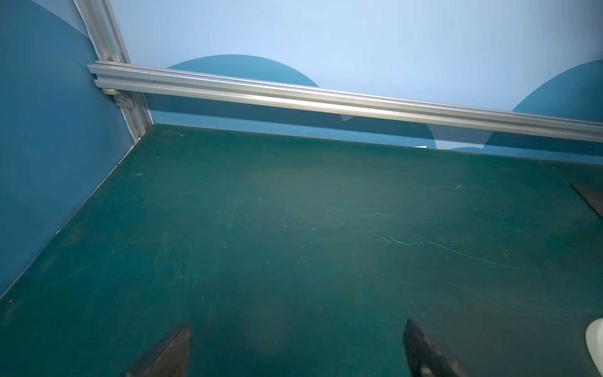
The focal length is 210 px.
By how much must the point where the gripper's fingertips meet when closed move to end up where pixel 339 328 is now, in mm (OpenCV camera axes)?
(38, 59, 98)

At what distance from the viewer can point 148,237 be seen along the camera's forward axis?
0.764ft

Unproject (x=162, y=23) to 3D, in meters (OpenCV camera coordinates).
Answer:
(-0.216, -0.268, 0.337)

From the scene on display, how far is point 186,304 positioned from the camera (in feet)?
0.63

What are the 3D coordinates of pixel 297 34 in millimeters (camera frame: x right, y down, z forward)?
(-1, -265, 356)

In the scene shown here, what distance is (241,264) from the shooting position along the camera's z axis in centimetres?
22.5

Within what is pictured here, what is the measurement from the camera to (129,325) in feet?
0.58

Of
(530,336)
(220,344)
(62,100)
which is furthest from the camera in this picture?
(62,100)

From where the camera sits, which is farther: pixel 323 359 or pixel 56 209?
pixel 56 209

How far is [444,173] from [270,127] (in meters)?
0.35

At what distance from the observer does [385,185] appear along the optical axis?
344 millimetres

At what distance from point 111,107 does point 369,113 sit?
0.45 m

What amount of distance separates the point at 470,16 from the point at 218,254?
512 millimetres

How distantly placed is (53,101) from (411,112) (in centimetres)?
54.5

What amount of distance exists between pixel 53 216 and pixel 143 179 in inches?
3.99

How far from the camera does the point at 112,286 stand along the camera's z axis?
196 millimetres

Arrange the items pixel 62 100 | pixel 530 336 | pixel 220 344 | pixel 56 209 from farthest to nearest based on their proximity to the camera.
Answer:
pixel 62 100 > pixel 56 209 > pixel 530 336 > pixel 220 344

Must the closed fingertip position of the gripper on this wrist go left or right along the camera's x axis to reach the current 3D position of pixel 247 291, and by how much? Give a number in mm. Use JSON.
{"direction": "left", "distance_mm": 49}

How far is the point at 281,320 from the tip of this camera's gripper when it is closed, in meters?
0.11

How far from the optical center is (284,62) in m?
0.38

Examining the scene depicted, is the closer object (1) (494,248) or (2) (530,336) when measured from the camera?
(2) (530,336)

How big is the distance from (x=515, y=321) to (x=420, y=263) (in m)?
0.10

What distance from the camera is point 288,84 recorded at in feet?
1.23

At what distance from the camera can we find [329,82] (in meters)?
0.40

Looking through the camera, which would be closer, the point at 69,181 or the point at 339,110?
the point at 69,181

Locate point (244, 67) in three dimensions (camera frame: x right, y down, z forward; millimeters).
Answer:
(-96, -225, 379)

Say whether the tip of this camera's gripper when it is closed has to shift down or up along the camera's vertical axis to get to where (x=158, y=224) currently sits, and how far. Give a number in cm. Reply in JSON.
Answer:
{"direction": "up", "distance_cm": 2.5}
